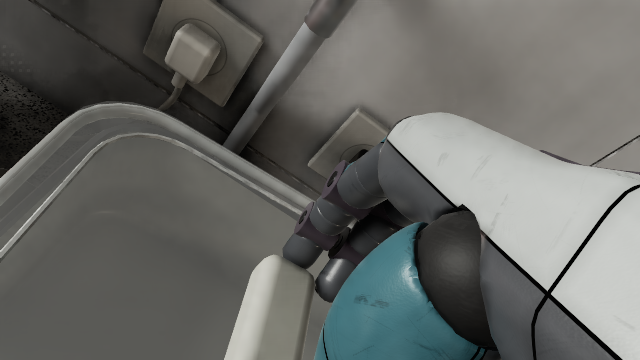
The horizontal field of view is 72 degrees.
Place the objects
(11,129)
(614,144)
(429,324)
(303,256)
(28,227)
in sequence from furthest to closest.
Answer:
1. (11,129)
2. (614,144)
3. (303,256)
4. (28,227)
5. (429,324)

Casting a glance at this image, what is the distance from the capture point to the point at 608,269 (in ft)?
0.225

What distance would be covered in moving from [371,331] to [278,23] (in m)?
0.306

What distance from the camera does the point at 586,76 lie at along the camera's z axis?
12.80 inches

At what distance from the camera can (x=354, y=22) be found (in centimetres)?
34.1

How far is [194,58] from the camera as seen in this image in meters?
0.355

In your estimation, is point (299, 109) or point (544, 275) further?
point (299, 109)

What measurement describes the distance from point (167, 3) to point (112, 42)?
0.083m

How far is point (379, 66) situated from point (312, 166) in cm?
12.0

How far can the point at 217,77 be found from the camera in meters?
0.391

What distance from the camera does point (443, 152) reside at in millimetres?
117

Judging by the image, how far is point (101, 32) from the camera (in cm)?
40.1

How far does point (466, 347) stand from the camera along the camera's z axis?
91 millimetres

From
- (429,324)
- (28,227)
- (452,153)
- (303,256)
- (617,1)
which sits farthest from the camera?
(617,1)

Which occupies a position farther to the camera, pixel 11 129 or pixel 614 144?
pixel 11 129

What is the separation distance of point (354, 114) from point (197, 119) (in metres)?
0.161

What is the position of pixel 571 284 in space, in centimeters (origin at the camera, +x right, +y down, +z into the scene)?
(4.0, 1.7, 7.1)

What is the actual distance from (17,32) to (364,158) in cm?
41.3

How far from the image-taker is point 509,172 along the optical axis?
0.095 m

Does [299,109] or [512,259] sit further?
[299,109]

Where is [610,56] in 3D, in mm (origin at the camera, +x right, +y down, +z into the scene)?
(205, -87, 313)

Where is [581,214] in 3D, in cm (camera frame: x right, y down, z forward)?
(4.5, 0.6, 7.7)

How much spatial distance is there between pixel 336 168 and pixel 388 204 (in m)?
0.031
